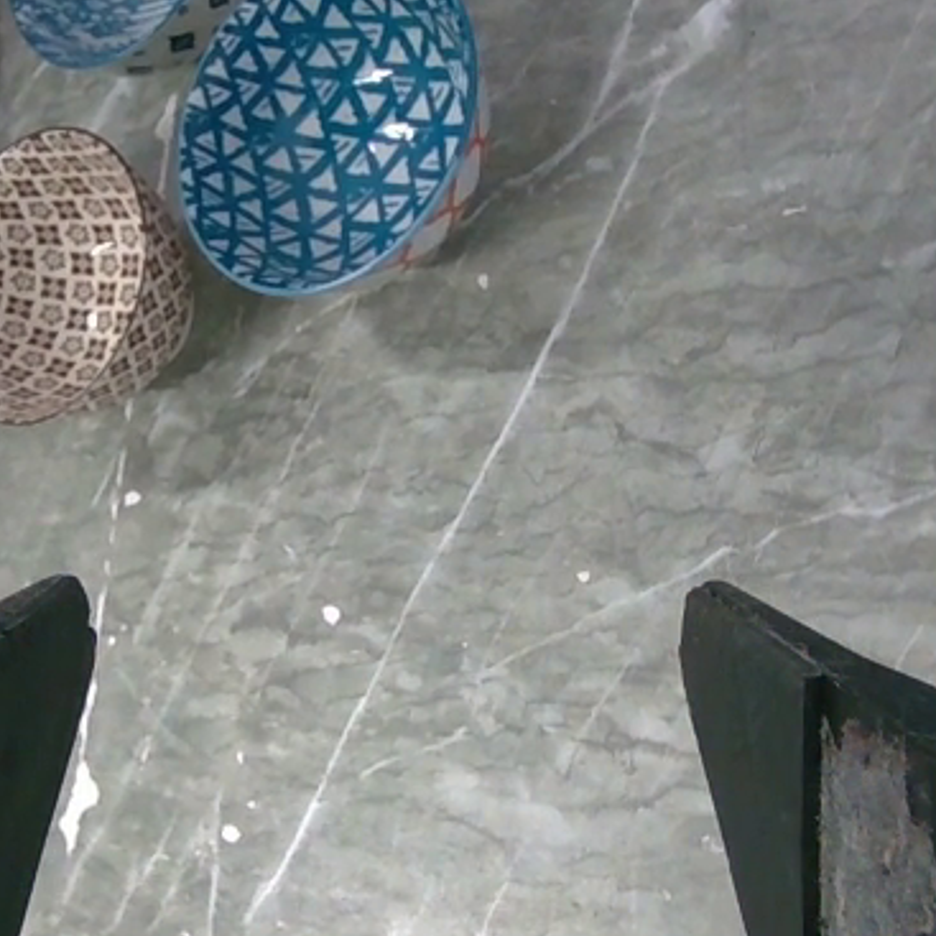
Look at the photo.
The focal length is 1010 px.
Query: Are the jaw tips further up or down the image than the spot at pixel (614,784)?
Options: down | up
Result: up
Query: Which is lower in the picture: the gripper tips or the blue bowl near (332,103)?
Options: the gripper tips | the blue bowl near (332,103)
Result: the gripper tips
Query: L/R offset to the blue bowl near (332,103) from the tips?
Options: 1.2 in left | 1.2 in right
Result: 1.2 in left
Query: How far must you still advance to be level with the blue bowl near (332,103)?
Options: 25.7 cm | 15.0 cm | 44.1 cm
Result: 25.7 cm
